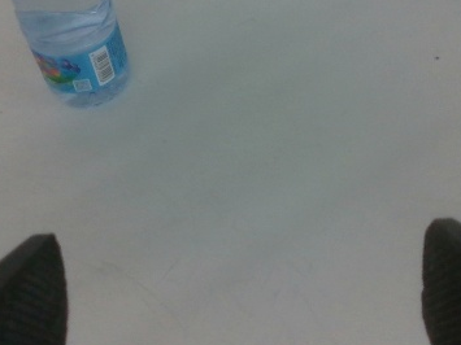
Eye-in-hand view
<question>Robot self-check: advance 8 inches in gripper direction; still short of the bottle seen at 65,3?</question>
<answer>yes</answer>
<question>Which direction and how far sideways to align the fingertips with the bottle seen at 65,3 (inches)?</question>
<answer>The side-to-side move that centers the gripper on the bottle seen at 65,3 is 4.4 inches to the left.</answer>
